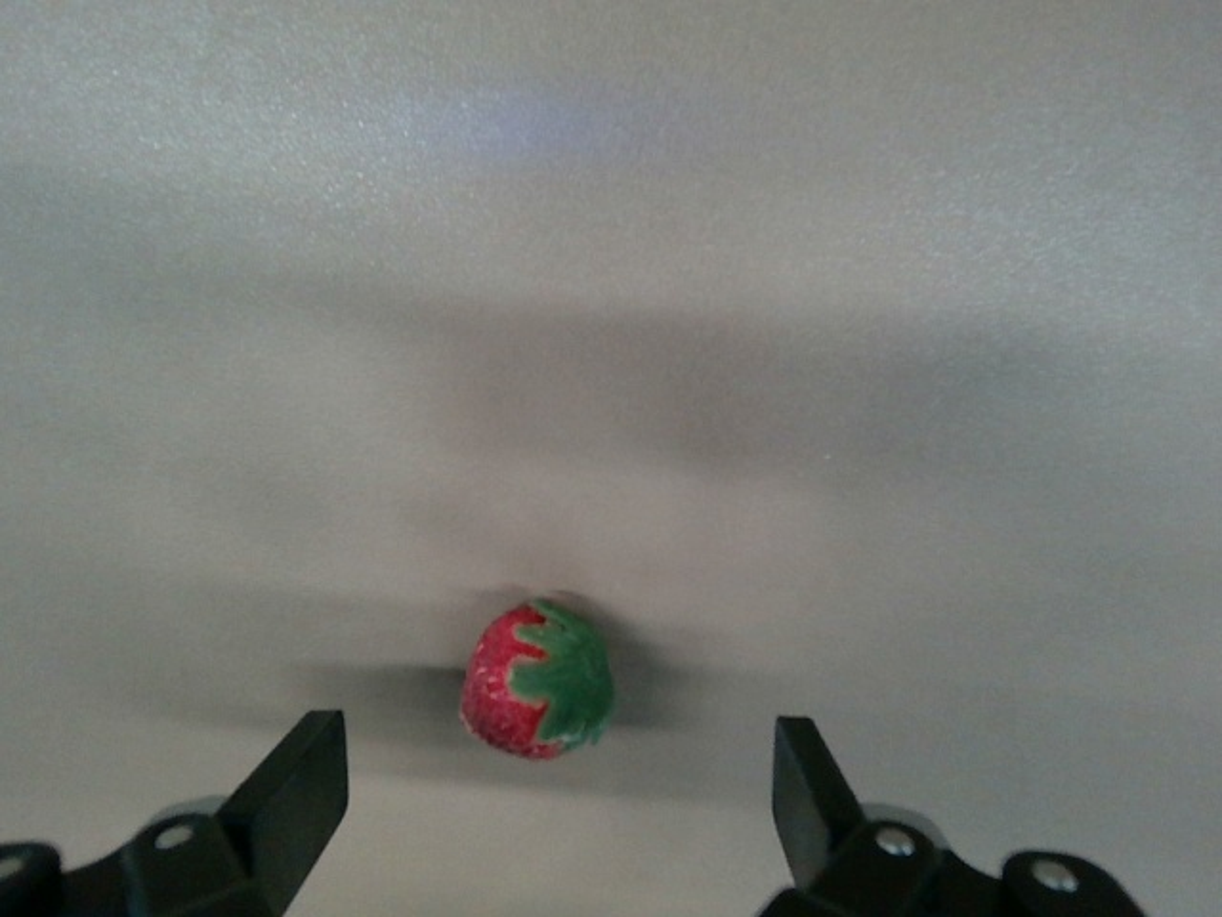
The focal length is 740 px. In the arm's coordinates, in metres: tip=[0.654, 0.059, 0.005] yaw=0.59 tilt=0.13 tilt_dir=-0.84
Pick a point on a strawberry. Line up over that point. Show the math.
Strawberry: at (537, 688)
Spot straight below the gripper: (568, 714)
Offset right in the picture ~ -0.005 m
Offset up in the picture ~ 0.021 m
Picture right, in the arm's axes = (cos(yaw), sin(yaw)) = (cos(0.59), sin(0.59)) = (0.831, 0.556)
Picture up, in the arm's axes = (-sin(yaw), cos(yaw)) = (-0.556, 0.831)
Move = offset right * picture right + offset up * picture up = -0.005 * (0.831, 0.556) + 0.021 * (-0.556, 0.831) = (-0.016, 0.015) m
Goal = tip + move = (0.654, 0.059) + (-0.016, 0.015) = (0.638, 0.074) m
Distance to move = sqrt((-0.016)**2 + 0.015**2) = 0.022 m
Lined up to begin with (within 0.02 m)? 0.022 >= 0.02, so no
